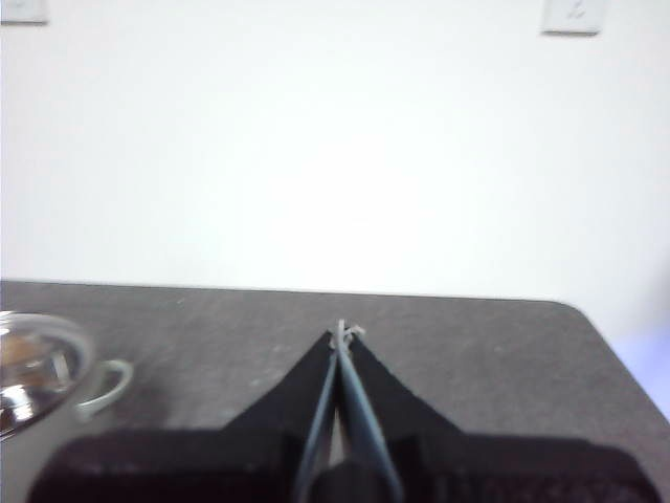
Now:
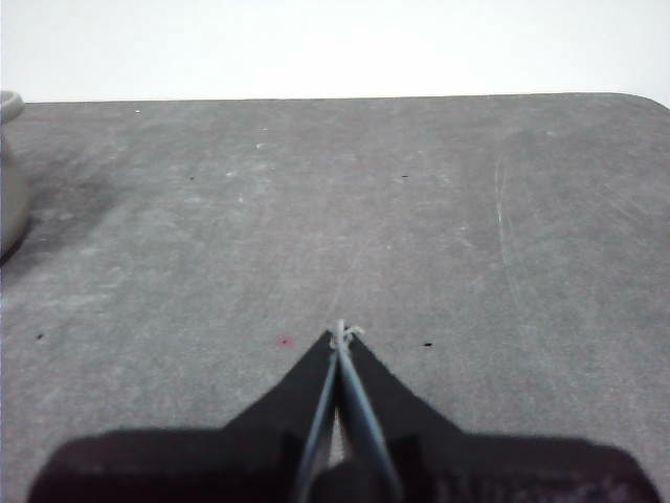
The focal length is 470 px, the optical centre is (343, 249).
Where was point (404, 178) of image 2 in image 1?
hidden
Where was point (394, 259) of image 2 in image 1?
hidden
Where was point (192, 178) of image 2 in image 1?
[229, 386]
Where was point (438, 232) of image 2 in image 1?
hidden
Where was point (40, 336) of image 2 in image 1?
out of view
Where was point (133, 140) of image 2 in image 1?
[182, 338]
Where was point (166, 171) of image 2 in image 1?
[209, 376]
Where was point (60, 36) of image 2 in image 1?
[128, 239]
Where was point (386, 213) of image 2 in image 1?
hidden
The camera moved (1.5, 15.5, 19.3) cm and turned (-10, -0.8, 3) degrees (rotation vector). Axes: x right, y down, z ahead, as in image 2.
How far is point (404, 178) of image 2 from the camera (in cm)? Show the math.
Match in image 1: hidden, so can't triangulate
Depth by eye ≈ 48.3 cm
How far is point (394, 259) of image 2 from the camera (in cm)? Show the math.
Match in image 1: hidden, so can't triangulate
Depth by eye ≈ 36.6 cm
